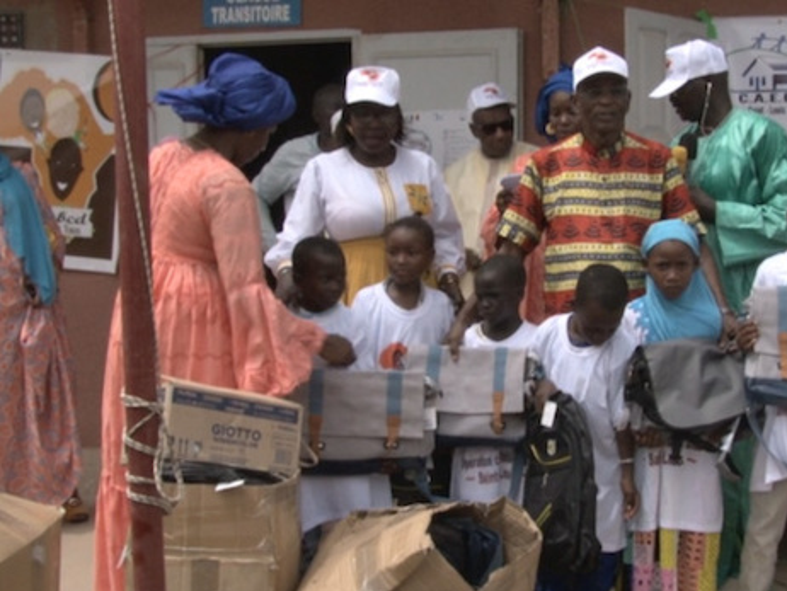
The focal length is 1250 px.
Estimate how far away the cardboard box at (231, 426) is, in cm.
343.8
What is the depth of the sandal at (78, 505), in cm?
631.2
